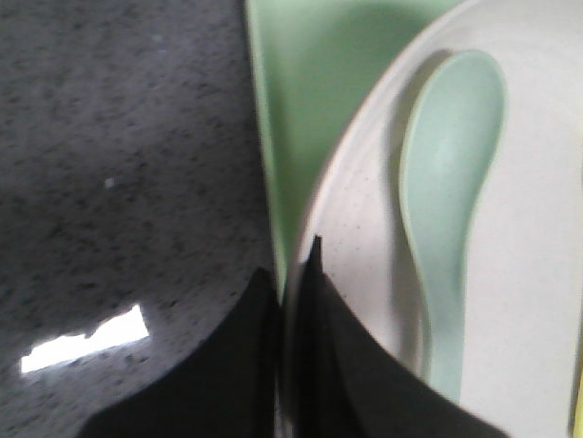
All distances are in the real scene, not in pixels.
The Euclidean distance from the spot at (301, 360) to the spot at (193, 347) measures 10.4 cm.
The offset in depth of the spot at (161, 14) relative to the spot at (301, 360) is 8.2 cm.
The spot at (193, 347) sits 20.6 cm from the camera.
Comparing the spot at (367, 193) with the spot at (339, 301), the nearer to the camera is the spot at (339, 301).
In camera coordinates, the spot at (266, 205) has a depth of 22.0 cm.
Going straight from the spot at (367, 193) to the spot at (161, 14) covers 11.9 cm.
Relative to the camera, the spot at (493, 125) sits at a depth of 17.8 cm.
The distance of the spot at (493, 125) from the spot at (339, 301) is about 11.4 cm.
